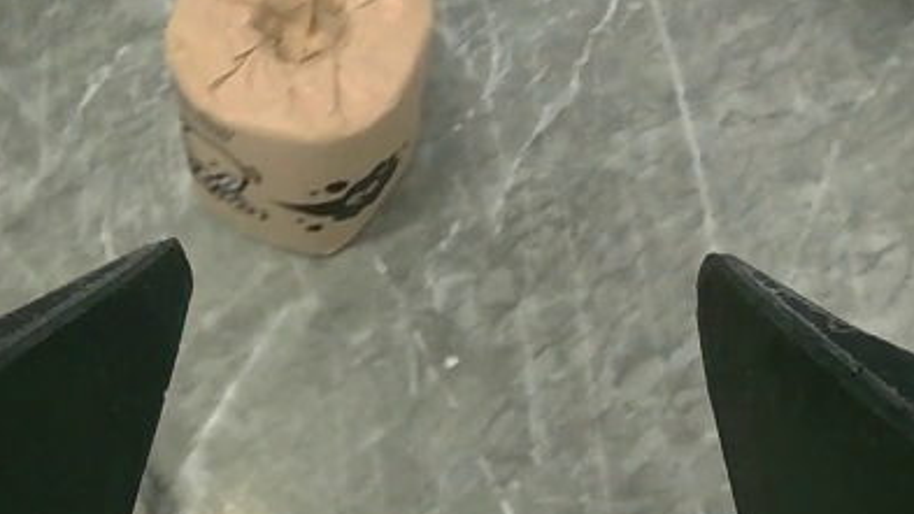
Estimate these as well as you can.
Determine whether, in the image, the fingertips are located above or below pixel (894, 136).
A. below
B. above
A. below
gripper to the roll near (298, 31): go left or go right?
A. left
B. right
A. left
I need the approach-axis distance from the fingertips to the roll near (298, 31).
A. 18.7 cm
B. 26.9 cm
A. 18.7 cm
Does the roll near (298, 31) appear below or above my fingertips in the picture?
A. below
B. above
B. above
